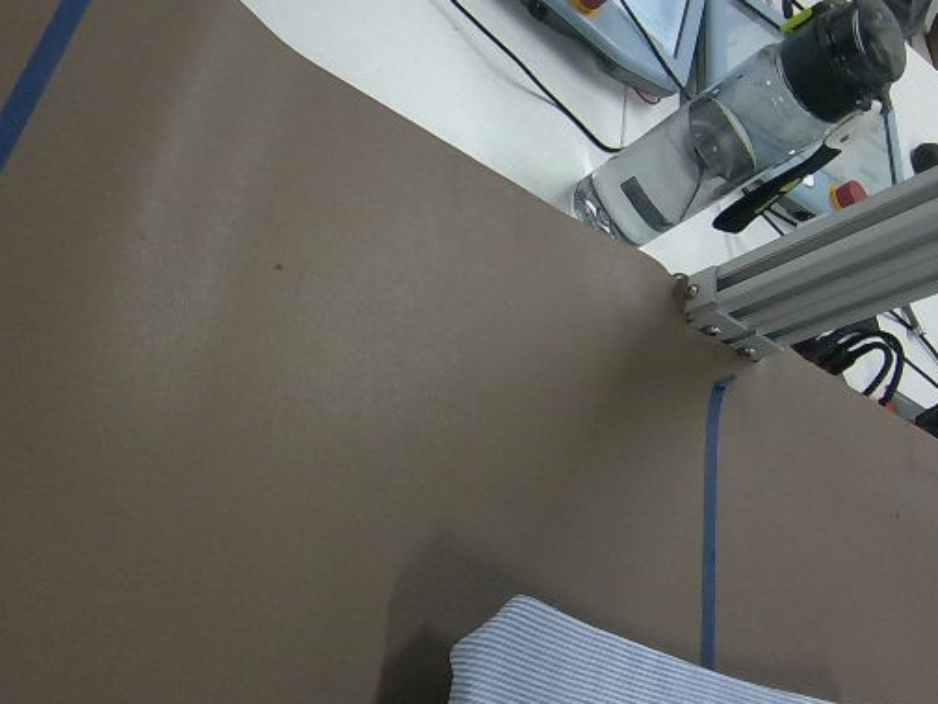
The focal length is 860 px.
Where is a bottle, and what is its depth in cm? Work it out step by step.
Location: (773, 110)
Edge pixels: (713, 85), (773, 170)
Apparent size = √((773 − 713)² + (170 − 85)²) = 104 px
Physical size ≈ 6.8 cm
Distance = focal length × physical size / apparent size = 860 × 6.8 / 104 = 56.2 cm
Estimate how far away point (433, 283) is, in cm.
42.6
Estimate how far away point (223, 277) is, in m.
0.363
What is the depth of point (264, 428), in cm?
35.1
